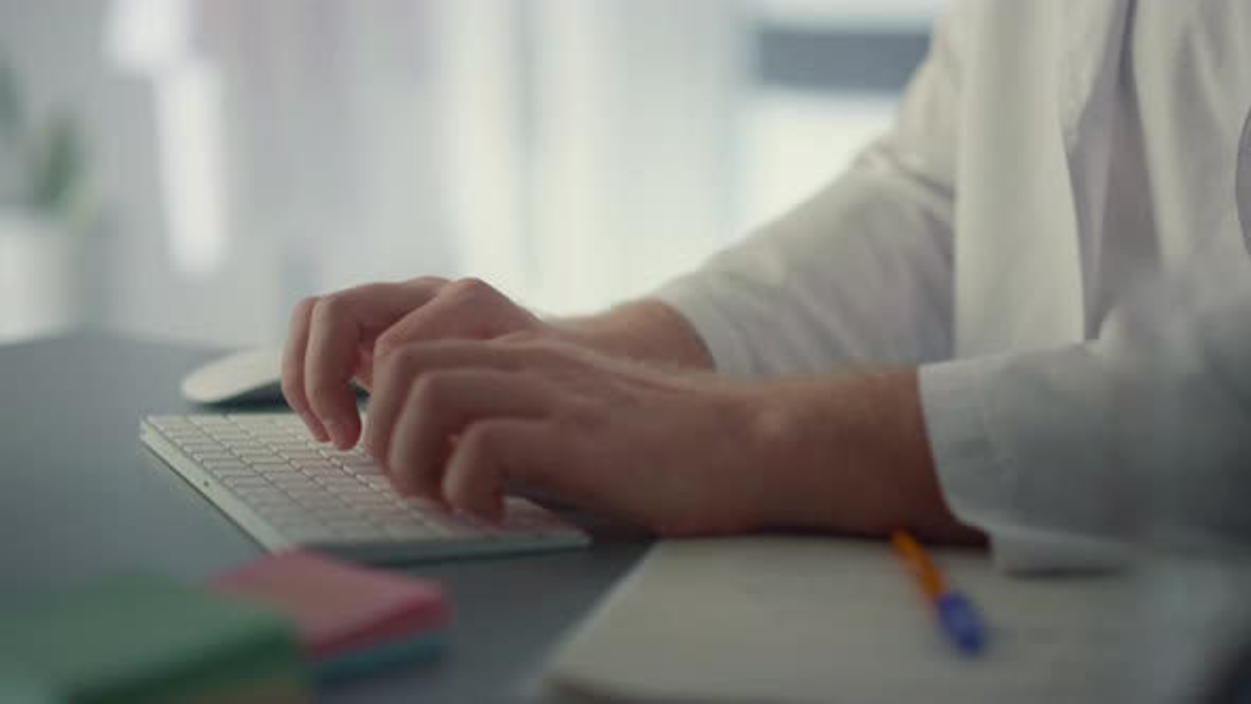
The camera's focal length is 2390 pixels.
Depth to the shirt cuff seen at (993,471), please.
105.1 centimetres
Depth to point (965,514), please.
104.8 centimetres
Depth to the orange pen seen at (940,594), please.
95.4 centimetres
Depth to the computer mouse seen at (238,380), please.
142.7 centimetres
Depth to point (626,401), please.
108.8 centimetres
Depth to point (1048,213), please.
144.8 centimetres
